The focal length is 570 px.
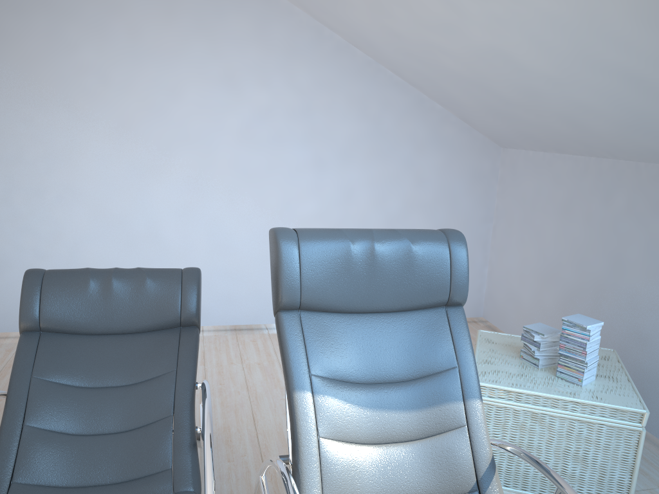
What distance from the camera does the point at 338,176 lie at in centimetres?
441

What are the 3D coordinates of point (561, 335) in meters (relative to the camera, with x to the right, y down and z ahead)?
(1.08, 0.41, 2.66)

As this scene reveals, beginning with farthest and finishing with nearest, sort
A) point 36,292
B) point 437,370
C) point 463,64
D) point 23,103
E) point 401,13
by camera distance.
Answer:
point 23,103 > point 463,64 > point 401,13 > point 36,292 > point 437,370

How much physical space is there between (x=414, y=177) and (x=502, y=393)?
232 cm

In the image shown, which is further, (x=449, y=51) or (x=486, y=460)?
(x=449, y=51)

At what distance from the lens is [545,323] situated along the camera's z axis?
4.10 m

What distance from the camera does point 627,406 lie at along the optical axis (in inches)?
96.3

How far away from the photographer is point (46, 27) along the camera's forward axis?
374 cm

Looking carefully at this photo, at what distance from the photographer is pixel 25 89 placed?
3792 millimetres

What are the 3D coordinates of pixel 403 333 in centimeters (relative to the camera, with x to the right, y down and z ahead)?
(27, 31, 207)

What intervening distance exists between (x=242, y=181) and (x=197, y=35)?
1.05 meters

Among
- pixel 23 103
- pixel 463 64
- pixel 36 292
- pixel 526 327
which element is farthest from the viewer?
pixel 23 103

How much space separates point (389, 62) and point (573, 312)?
215 centimetres

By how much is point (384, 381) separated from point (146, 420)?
915mm

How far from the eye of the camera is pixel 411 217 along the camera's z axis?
463cm

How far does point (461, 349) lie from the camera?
2.05m

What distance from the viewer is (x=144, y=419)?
2.15m

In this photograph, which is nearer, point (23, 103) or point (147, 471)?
point (147, 471)

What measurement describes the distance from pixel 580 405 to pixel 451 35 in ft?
6.32

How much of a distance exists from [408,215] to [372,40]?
1.42 meters

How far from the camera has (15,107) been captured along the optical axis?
3.80 m

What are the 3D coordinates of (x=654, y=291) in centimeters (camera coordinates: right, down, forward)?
(178, 24, 314)

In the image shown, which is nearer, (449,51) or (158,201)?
(449,51)
